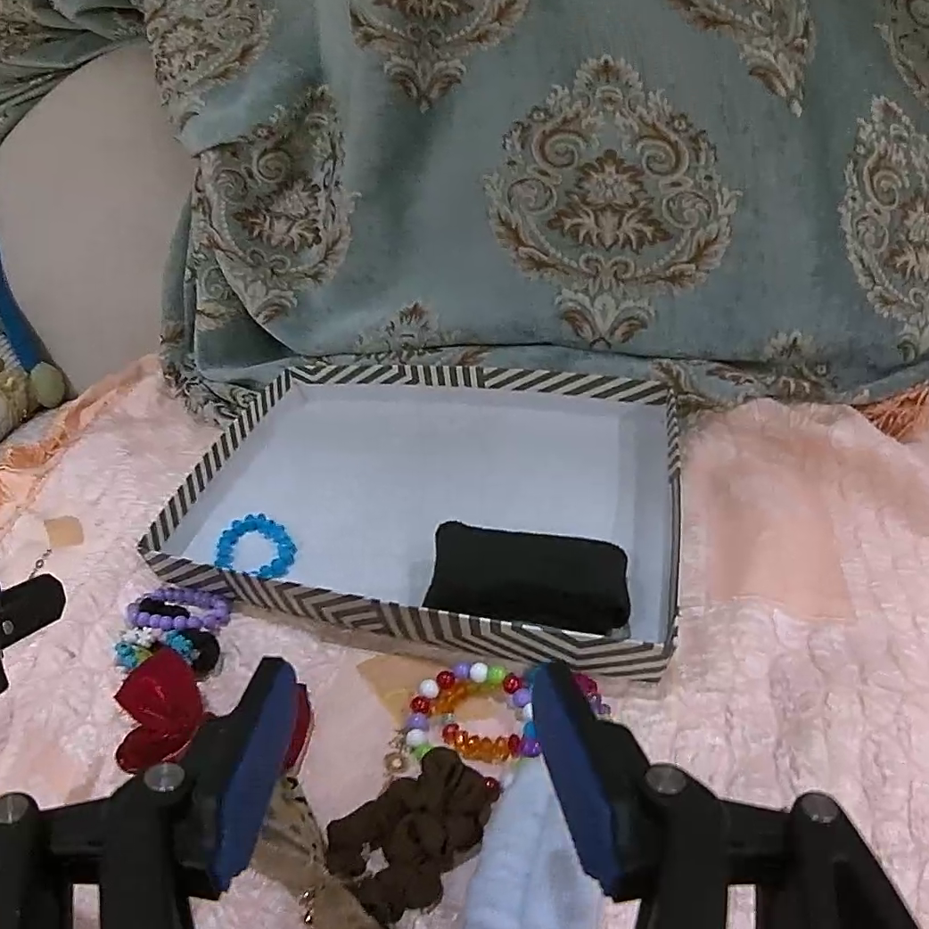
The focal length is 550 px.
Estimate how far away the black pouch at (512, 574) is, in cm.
28.6
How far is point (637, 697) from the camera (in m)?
0.238
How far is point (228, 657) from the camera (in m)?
0.298
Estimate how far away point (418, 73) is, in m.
0.343
